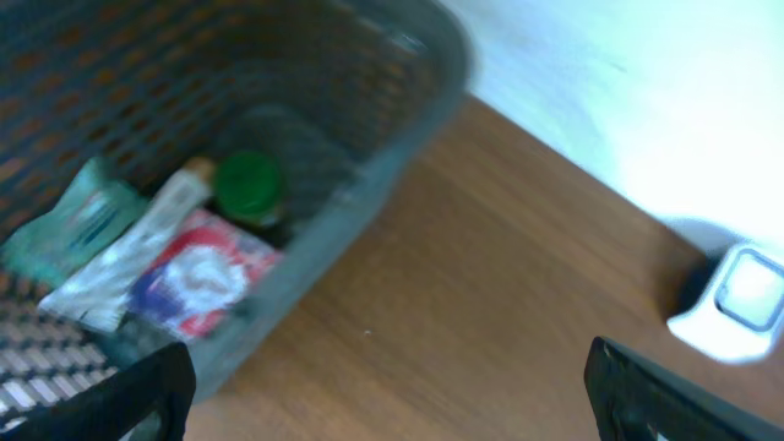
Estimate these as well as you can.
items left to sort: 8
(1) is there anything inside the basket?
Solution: yes, there are a few items in it.
(2) Are the gripper fingertips closer than 63 centimeters to the point @ column 248, row 184? Format: JSON
Solution: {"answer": true}
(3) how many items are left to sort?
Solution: there are 8 items left to sort.
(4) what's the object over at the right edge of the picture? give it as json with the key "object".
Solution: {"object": "a small white item with a rounded square outline on it"}
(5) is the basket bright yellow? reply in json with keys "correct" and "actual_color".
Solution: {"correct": false, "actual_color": "dark gray"}
(6) For the basket @ column 369, row 184, what's the left/right correction for the gripper, in cm? Format: JSON Use signs: + is right.
Solution: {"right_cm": -1.4}
(7) How much more forward travel do the fingers need to be level with the basket @ column 369, row 184, in cm? Format: JSON
Solution: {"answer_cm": 16.3}
